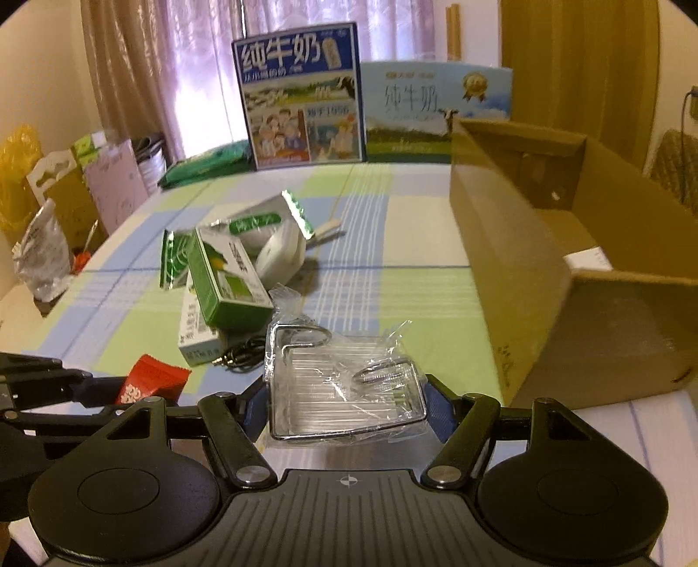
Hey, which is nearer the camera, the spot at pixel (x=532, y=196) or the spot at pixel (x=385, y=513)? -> The spot at pixel (x=385, y=513)
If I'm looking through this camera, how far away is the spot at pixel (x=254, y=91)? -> 48.9cm
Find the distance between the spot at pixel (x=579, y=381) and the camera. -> 17.3cm
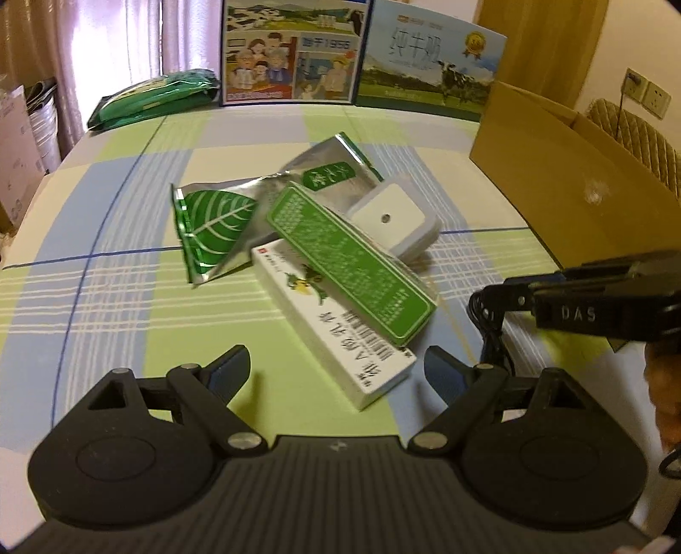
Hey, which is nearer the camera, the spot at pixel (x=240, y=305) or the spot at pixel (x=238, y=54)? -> The spot at pixel (x=240, y=305)
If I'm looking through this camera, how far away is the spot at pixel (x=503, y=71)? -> 60.3cm
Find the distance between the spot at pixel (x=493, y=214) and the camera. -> 33.1cm
